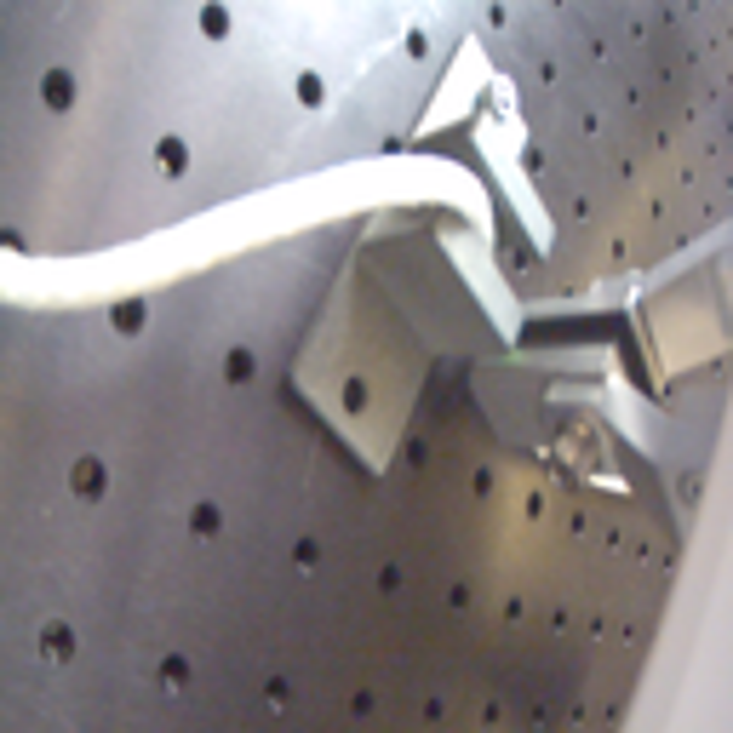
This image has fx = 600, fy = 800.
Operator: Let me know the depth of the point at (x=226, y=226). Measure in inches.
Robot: 3.5 inches
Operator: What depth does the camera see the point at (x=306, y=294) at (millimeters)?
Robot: 130 millimeters
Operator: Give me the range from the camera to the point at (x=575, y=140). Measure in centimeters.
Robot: 18.6 centimeters
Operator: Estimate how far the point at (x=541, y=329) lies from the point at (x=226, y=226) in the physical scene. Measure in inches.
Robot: 3.0 inches
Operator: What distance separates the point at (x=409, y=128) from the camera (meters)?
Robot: 0.145 meters
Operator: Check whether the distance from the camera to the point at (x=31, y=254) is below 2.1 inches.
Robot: no
